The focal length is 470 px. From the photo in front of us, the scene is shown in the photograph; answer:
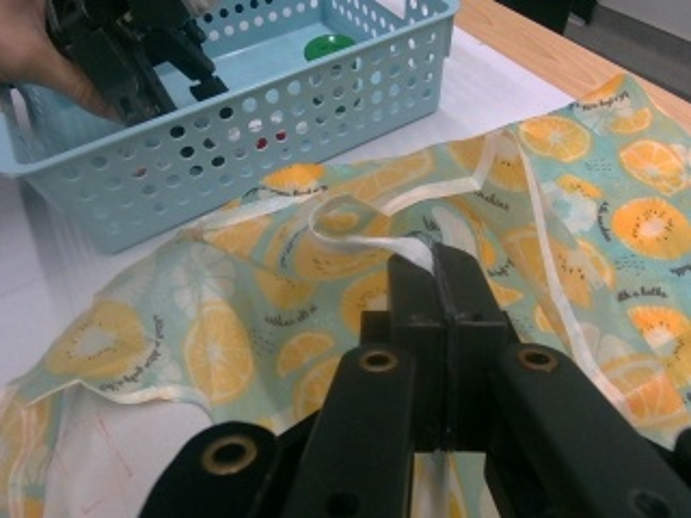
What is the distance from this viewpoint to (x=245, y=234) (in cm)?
21.4

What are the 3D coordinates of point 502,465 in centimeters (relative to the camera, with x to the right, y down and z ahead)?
(2.5, 3.2, 7.1)

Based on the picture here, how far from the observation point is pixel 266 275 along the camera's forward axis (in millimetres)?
219

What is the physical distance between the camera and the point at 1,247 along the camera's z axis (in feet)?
1.092

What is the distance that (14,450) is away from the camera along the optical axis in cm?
22.6

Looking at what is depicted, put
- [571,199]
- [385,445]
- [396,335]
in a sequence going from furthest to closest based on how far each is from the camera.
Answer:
[571,199] > [396,335] > [385,445]

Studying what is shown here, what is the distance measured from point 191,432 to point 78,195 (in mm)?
145

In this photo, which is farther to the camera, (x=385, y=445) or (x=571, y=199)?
(x=571, y=199)

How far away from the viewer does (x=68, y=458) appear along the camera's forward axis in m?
0.234

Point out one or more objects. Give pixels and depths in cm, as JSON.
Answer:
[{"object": "orange-print fabric bag", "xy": [629, 216], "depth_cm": 28.0}]

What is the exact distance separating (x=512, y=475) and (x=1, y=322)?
322 millimetres

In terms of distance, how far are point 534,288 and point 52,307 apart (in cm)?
27.7

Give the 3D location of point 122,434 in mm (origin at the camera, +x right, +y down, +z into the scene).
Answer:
(-109, 87, 240)

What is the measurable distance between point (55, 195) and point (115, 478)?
0.150 m

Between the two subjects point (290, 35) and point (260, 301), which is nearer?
point (260, 301)

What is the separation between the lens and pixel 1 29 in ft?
0.877

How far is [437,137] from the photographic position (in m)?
0.354

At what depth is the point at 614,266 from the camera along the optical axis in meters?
0.262
